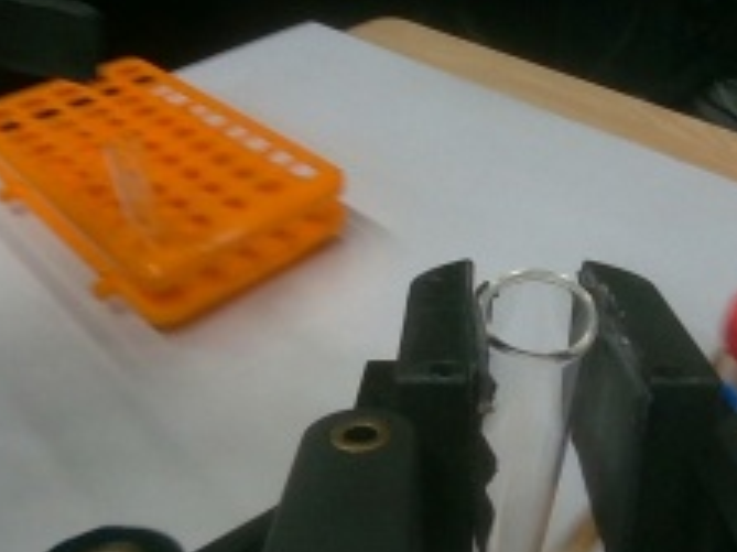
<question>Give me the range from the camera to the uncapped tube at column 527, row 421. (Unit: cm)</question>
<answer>I'd say 9 cm.</answer>
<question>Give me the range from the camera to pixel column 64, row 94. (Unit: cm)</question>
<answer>I'd say 52 cm.</answer>
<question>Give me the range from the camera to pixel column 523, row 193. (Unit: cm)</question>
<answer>I'd say 45 cm.</answer>
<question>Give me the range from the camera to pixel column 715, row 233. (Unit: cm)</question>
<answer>I'd say 40 cm.</answer>
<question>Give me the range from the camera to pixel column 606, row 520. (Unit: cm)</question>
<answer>I'd say 8 cm.</answer>
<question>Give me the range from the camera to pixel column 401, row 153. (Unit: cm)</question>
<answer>I'd say 50 cm.</answer>
